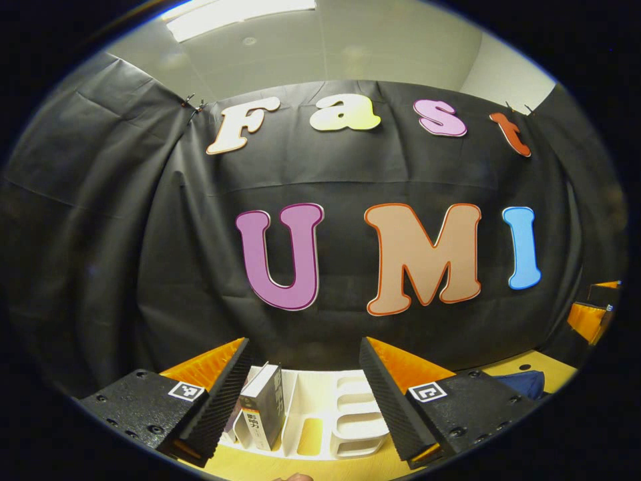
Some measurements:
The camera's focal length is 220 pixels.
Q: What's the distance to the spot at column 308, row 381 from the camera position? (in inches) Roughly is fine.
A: 15 in.
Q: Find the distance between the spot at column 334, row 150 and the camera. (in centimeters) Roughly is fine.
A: 58 cm.
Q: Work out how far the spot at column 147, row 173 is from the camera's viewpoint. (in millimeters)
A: 549 mm.
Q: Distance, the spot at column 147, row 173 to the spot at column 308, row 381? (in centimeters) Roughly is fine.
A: 88 cm.
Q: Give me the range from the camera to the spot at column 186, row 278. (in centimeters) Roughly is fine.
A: 59 cm.
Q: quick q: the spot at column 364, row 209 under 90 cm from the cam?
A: Yep.
